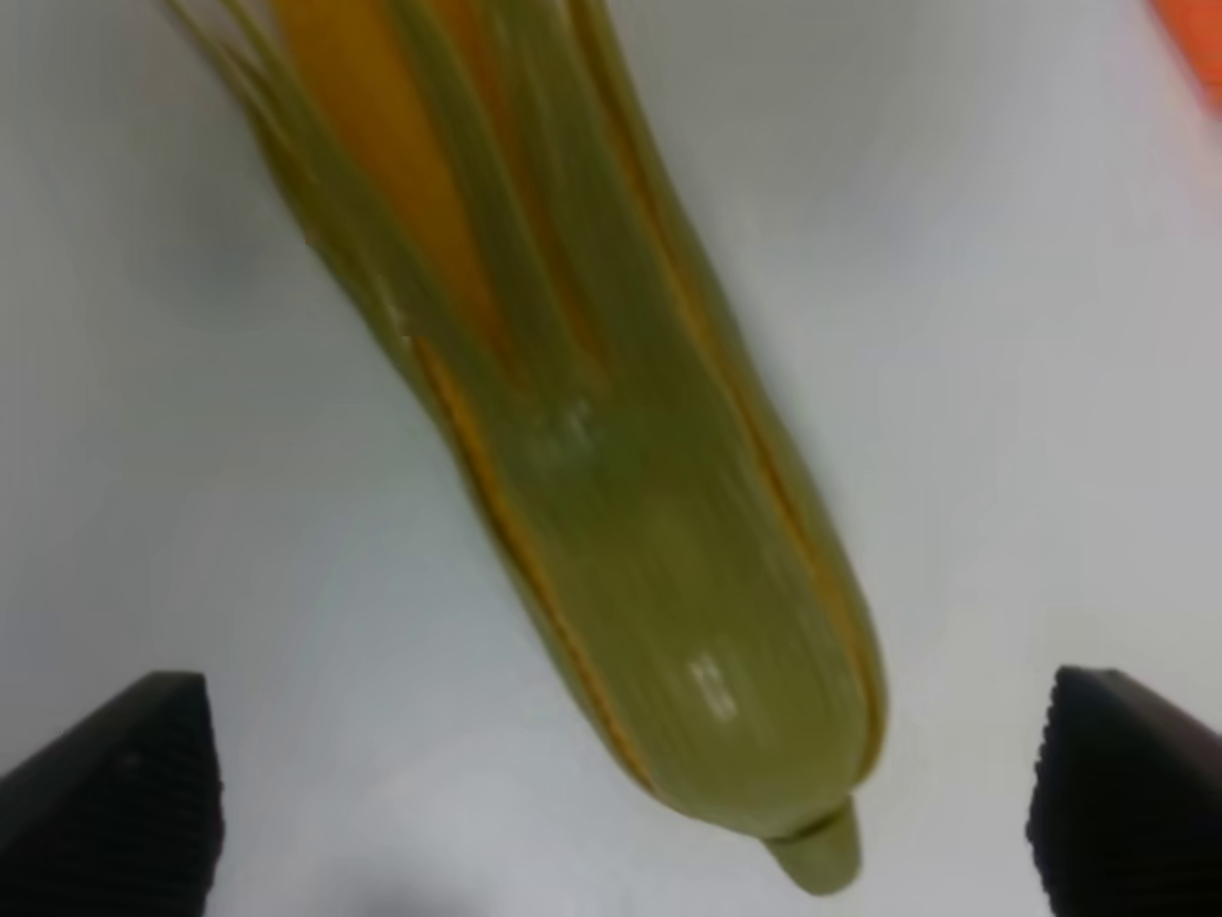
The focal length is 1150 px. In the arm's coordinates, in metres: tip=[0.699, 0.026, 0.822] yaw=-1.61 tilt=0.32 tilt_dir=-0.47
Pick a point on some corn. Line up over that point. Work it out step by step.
Corn: at (631, 497)
Going straight down, the gripper lands at: (595, 648)
Gap right in the picture ≈ 0.005 m
Gap up in the picture ≈ 0.022 m
Picture right, in the arm's axes = (cos(yaw), sin(yaw)) = (cos(-1.61), sin(-1.61)) = (-0.039, -0.999)
Picture up, in the arm's axes = (-sin(yaw), cos(yaw)) = (0.999, -0.039)
Move = gap right × picture right + gap up × picture up = 0.005 × (-0.039, -0.999) + 0.022 × (0.999, -0.039) = (0.022, -0.006) m
Target = tip + move = (0.699, 0.026) + (0.022, -0.006) = (0.721, 0.020) m
Length of the move = √(0.022² + (-0.006)²) = 0.023 m
Lined up before the move (within 0.02 m)? 0.023 ≥ 0.02, so no
